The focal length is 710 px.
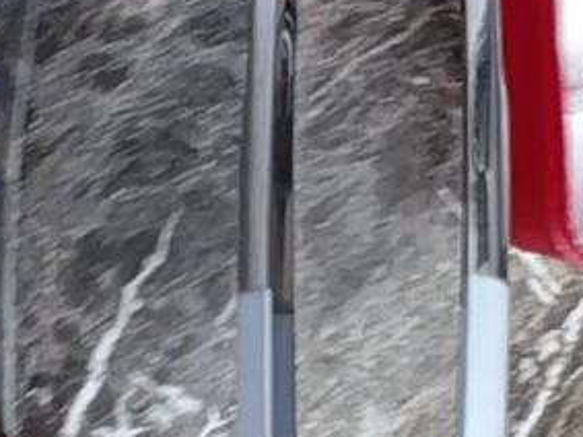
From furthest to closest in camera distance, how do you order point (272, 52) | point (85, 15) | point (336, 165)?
1. point (336, 165)
2. point (85, 15)
3. point (272, 52)

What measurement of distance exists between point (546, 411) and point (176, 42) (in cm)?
21.0

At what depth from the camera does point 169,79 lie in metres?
0.24

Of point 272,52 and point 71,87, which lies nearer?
point 272,52

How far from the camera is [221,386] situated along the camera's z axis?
0.830 ft

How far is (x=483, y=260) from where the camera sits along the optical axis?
0.226 feet

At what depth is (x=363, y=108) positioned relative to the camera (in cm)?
25.3

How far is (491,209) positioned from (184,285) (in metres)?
0.19

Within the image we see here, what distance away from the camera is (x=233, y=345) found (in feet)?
0.83

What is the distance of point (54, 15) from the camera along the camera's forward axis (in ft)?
0.76

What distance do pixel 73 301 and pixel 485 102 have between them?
0.20 m

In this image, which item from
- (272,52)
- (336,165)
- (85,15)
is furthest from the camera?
(336,165)

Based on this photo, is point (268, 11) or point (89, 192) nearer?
point (268, 11)

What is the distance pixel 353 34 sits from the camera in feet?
0.82

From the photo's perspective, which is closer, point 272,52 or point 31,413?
point 272,52

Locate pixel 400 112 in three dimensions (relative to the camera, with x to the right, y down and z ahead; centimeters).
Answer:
(4.0, -3.9, 25.6)

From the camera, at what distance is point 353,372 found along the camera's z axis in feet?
0.86

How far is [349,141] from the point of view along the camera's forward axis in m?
0.25

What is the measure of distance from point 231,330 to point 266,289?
18.4 centimetres

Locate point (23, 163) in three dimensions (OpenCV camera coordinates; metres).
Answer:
(-0.093, -0.018, 0.233)

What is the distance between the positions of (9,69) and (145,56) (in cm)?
4.8

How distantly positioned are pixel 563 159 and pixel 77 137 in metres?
0.16

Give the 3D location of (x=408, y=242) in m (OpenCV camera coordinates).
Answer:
(0.044, 0.009, 0.261)
